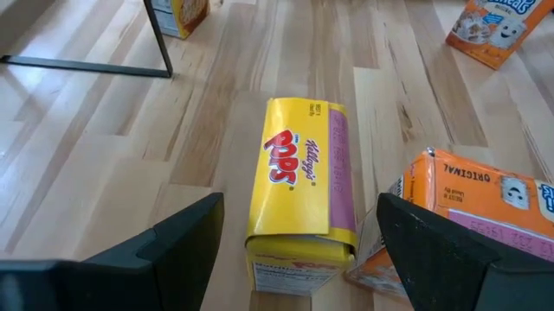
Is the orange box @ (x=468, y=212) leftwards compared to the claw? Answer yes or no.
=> No
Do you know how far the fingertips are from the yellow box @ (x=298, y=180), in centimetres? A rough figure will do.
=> 1 centimetre
